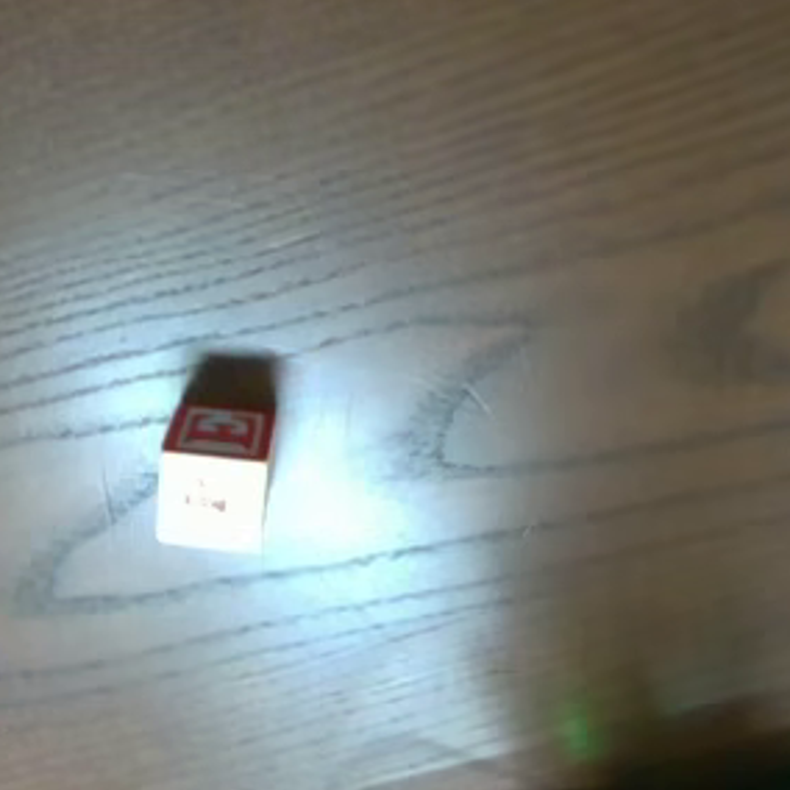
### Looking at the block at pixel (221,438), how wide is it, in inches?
1.2

